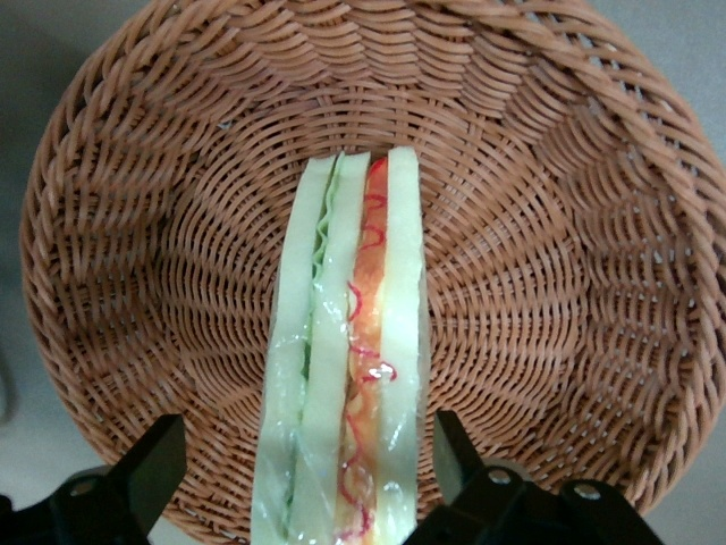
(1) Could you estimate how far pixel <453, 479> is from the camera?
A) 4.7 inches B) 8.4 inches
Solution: A
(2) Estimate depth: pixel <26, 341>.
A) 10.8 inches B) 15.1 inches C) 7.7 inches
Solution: A
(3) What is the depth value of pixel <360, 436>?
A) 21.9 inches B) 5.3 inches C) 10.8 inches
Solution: B
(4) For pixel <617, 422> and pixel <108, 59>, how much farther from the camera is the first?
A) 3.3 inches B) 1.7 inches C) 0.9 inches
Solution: B
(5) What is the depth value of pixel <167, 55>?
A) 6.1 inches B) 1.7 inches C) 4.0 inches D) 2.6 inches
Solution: A
